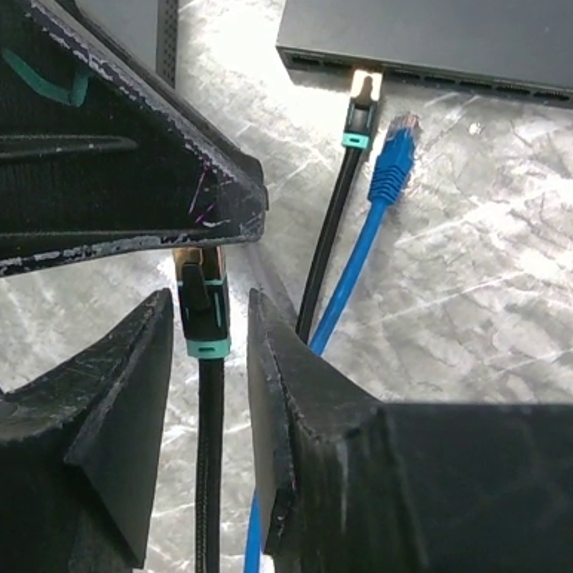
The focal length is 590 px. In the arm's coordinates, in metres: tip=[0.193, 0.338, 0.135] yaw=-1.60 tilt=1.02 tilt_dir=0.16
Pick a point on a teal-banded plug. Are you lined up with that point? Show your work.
Teal-banded plug: at (199, 310)
Going straight down, the gripper lands at: (206, 306)
Gap right in the picture ≈ -0.002 m
Gap up in the picture ≈ -0.001 m
Picture right, in the arm's axes = (cos(yaw), sin(yaw)) = (cos(-1.60), sin(-1.60)) = (-0.029, -1.000)
Picture up, in the arm's axes = (-sin(yaw), cos(yaw)) = (1.000, -0.029)
Move = gap right × picture right + gap up × picture up = -0.002 × (-0.029, -1.000) + (-0.001) × (1.000, -0.029) = (-0.001, 0.002) m
Goal = tip + move = (0.193, 0.338) + (-0.001, 0.002) = (0.192, 0.340) m
Length of the move = √((-0.001)² + 0.002²) = 0.002 m
Lined up (within 0.02 m)? 0.002 < 0.02, so yes
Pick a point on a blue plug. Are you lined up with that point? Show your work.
Blue plug: at (389, 164)
Going straight down, the gripper lands at: (206, 306)
Gap right in the picture ≈ 0.042 m
Gap up in the picture ≈ 0.059 m
Picture right, in the arm's axes = (cos(yaw), sin(yaw)) = (cos(-1.60), sin(-1.60)) = (-0.029, -1.000)
Picture up, in the arm's axes = (-sin(yaw), cos(yaw)) = (1.000, -0.029)
Move = gap right × picture right + gap up × picture up = 0.042 × (-0.029, -1.000) + 0.059 × (1.000, -0.029) = (0.058, -0.044) m
Goal = tip + move = (0.193, 0.338) + (0.058, -0.044) = (0.251, 0.294) m
Length of the move = √(0.058² + (-0.044)²) = 0.073 m
Lined up (within 0.02 m)? 0.073 ≥ 0.02, so no
